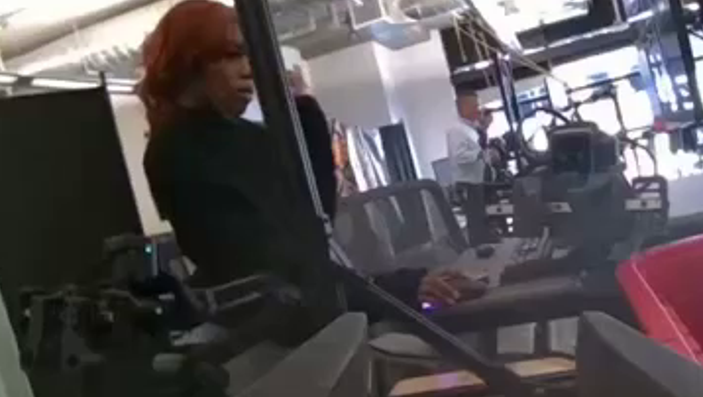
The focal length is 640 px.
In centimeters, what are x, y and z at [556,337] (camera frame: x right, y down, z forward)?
(33.3, 22.4, 99.6)

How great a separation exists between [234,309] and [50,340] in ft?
0.839

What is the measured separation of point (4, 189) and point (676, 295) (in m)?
2.112

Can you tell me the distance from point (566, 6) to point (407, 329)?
5.082 m

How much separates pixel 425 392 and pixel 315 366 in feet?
2.741

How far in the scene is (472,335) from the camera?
113.4 centimetres

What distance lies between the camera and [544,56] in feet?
17.182

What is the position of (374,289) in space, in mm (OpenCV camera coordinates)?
(31, 118, 820)

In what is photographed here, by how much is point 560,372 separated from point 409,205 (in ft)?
3.557

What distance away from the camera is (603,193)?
671mm

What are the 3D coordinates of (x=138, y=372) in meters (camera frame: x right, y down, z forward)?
(-0.295, 0.244, 0.921)

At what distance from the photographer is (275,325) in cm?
104.0

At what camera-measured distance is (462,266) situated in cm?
137.6

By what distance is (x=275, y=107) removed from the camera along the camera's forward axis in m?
0.788

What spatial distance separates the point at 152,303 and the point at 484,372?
1.557ft

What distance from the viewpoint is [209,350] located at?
0.953 meters

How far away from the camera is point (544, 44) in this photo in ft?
17.245

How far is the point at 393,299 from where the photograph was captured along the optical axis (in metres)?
0.826
